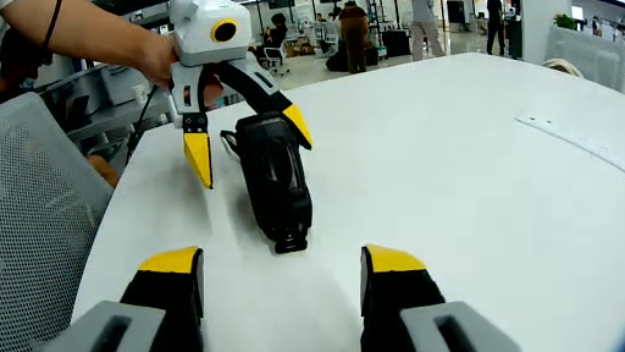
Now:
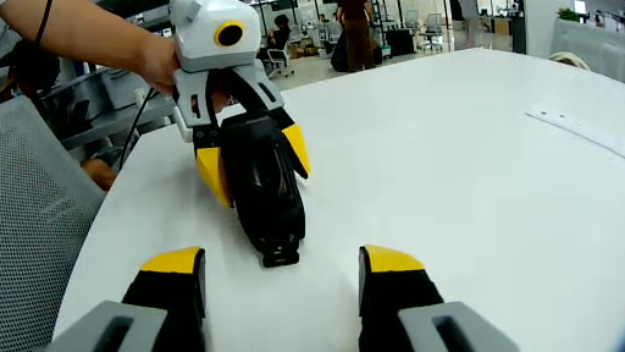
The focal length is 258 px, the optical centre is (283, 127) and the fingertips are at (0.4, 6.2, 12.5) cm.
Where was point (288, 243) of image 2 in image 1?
[297, 232]
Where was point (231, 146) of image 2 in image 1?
[246, 146]
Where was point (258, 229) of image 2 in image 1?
[269, 219]
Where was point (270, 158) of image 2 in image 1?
[283, 156]
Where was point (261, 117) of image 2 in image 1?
[274, 119]
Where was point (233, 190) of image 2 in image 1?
[248, 183]
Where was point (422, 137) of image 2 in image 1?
[417, 138]
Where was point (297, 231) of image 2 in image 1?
[305, 221]
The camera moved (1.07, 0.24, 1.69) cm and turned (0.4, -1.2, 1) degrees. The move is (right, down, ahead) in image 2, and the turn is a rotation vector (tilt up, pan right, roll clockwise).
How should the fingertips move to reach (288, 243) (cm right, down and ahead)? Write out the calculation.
In image 1: (297, 232)
Lens distortion: too large to triangulate
Depth by eye: about 15.7 cm
Right of the camera: about 0.3 cm
Down from the camera: about 7.6 cm
From the fingertips = (right, down, depth) - fingertips = (0.3, 7.6, 15.7) - (0.4, 6.2, 12.5) = (-0.1, 1.4, 3.2) cm
Between the fingers? no
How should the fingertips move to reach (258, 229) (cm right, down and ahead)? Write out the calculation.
In image 1: (269, 219)
Lens distortion: small
Corrected for the turn = (269, 219) rotated by (-0.4, 1.2, -1) degrees = (276, 221)
Shift in x = 276 - 258 = 18 px
Pixels from centre = 276 - 283 = -7 px
Depth = (focal length * move right - pixels from centre * move ahead) / shift = (258 * 1.07 - (-7) * 1.69) / 18 = (276.06 - (-11.83)) / 18 = 287.89 / 18 = 16.0 cm
Right of the camera: about -1.6 cm
Down from the camera: about 6.7 cm
From the fingertips = (right, down, depth) - fingertips = (-1.6, 6.7, 16.0) - (0.4, 6.2, 12.5) = (-2.0, 0.5, 3.5) cm
Between the fingers? no
